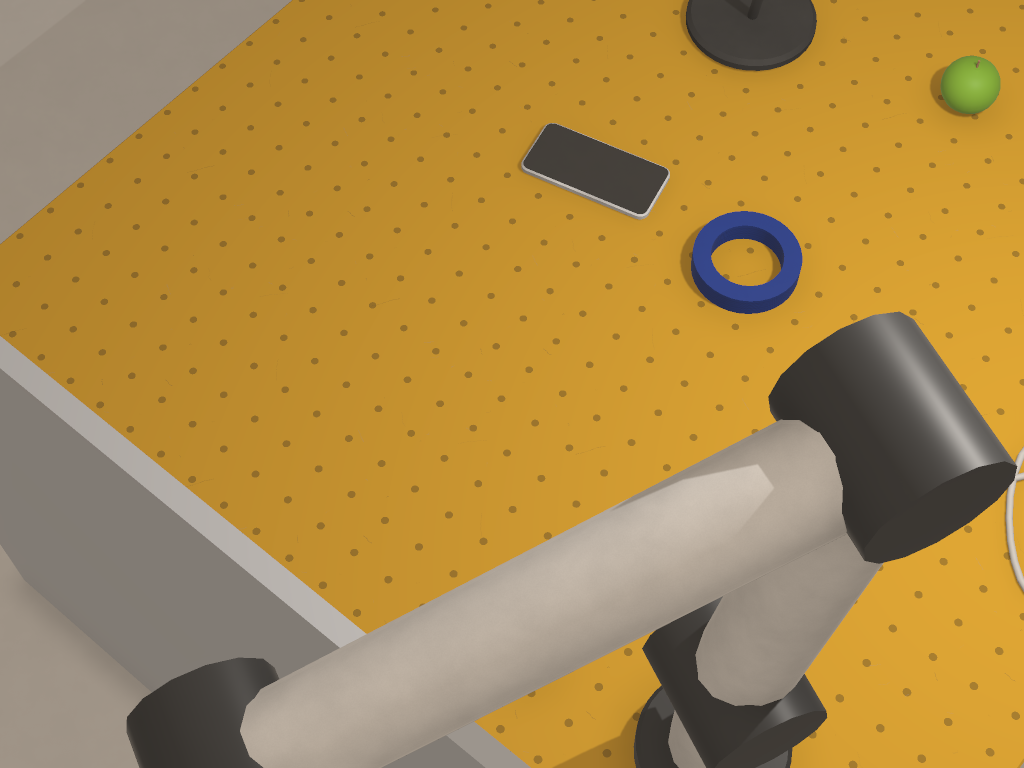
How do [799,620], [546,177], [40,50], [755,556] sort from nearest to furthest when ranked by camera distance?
[755,556] → [799,620] → [546,177] → [40,50]

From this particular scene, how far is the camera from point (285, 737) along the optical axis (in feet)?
3.323

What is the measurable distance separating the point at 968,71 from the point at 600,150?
0.408 m

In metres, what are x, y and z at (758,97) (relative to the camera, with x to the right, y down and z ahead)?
(0.277, -0.322, 1.824)

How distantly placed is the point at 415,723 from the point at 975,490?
1.203 feet

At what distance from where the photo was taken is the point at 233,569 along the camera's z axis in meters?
1.221

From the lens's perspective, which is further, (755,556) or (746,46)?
(746,46)

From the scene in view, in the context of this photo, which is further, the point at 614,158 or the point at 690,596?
the point at 614,158

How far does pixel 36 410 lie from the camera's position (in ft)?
4.275

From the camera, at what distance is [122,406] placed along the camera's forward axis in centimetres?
163.0

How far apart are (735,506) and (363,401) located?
0.726m

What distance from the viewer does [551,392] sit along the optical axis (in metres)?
1.635

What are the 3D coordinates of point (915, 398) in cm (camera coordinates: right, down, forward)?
(23.4, 0.8, 94.2)

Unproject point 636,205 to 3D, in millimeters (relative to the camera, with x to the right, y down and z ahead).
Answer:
(133, -191, 1740)

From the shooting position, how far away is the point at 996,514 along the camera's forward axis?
1.565m

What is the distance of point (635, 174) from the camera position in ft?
5.778

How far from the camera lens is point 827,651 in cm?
149.6

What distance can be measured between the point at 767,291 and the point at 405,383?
38.2 cm

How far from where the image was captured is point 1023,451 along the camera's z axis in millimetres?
1591

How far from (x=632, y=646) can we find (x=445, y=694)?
527 millimetres

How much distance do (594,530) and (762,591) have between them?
0.573 feet

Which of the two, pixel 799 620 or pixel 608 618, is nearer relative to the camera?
pixel 608 618

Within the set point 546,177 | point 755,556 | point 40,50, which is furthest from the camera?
point 40,50
